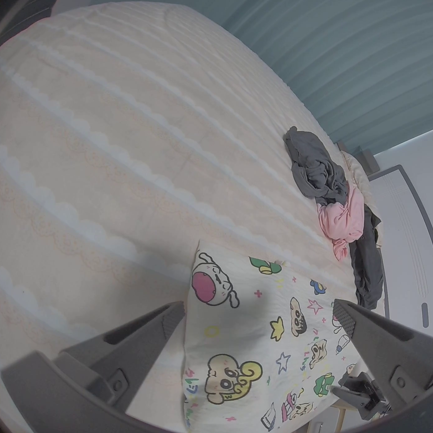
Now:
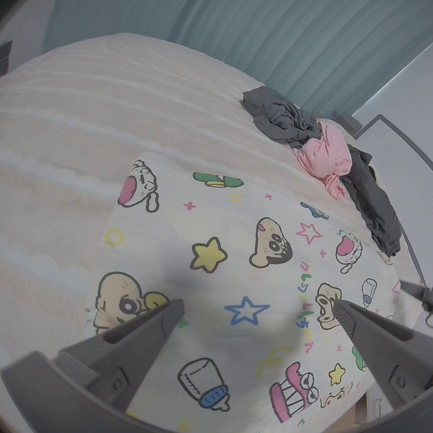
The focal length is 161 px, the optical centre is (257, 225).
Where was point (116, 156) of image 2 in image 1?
[175, 226]
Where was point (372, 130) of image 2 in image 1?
[387, 177]
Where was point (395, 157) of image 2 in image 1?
[400, 211]
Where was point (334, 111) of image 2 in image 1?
[358, 146]
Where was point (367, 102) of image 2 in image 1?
[392, 148]
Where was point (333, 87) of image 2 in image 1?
[366, 124]
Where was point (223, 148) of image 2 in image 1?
[266, 214]
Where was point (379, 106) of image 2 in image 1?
[403, 155]
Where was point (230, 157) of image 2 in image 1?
[269, 225]
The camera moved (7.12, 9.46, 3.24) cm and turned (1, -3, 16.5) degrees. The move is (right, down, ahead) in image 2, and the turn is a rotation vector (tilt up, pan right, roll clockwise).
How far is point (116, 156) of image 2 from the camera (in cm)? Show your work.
Match in image 1: (175, 226)
Lens distortion: too large to triangulate
Depth by eye ≈ 12.1 cm
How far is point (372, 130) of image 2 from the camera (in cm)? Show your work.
Match in image 1: (387, 177)
Lens distortion: too large to triangulate
Depth by eye ≈ 110.2 cm
